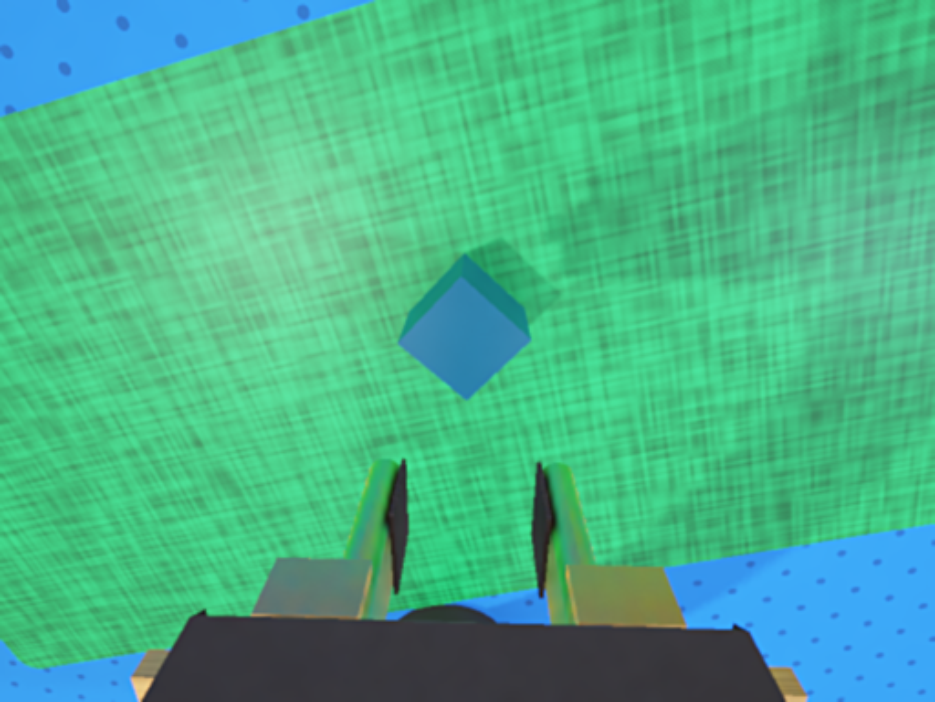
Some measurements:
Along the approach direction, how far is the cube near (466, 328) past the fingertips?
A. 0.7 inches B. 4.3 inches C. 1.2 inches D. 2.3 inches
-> B. 4.3 inches
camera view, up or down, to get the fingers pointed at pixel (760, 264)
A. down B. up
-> B. up
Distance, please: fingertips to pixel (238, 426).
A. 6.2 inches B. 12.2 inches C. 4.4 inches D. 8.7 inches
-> D. 8.7 inches
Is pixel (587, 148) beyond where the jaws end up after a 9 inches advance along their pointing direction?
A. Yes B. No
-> B. No
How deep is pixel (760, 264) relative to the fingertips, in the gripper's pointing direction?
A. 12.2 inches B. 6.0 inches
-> B. 6.0 inches
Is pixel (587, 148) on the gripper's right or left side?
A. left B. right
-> B. right
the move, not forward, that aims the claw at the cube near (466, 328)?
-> Left by 0.1 inches; up by 0.2 inches
